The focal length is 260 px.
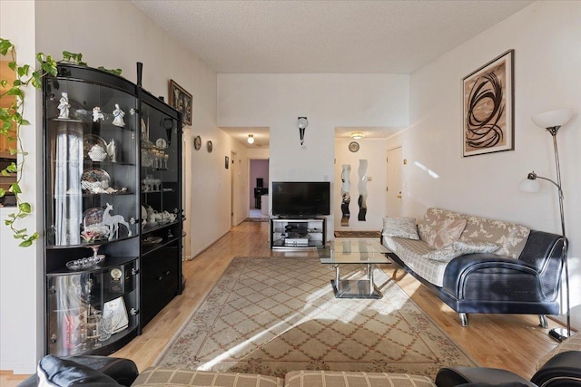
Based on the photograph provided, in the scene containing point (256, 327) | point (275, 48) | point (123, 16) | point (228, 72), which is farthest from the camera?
point (228, 72)

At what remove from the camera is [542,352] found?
77.8 inches

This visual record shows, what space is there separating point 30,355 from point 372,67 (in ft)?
18.6

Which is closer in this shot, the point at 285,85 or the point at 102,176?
the point at 102,176

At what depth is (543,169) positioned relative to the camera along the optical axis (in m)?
2.61

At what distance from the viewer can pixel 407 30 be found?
11.5 feet

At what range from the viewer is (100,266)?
196cm

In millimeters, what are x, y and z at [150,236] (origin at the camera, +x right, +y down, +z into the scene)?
(-1424, 433, 2684)

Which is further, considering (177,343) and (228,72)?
(228,72)

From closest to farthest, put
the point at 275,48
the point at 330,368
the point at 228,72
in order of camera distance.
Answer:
the point at 330,368
the point at 275,48
the point at 228,72

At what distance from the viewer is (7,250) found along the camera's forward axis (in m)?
1.75

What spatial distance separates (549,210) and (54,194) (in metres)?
4.16

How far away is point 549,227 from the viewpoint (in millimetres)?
2527

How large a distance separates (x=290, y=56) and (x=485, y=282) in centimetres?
409

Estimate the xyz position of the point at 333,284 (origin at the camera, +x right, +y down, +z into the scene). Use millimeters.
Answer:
(524, 1103, 3211)

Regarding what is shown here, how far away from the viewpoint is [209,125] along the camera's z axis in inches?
196

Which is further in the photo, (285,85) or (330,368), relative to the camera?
(285,85)

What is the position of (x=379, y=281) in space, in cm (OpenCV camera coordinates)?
(114, 113, 338)

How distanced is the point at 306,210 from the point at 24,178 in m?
4.00

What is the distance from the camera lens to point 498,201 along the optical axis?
3.09 metres

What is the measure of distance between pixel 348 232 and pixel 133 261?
200 inches

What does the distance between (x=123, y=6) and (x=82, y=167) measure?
6.39ft

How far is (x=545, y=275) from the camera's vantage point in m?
2.26
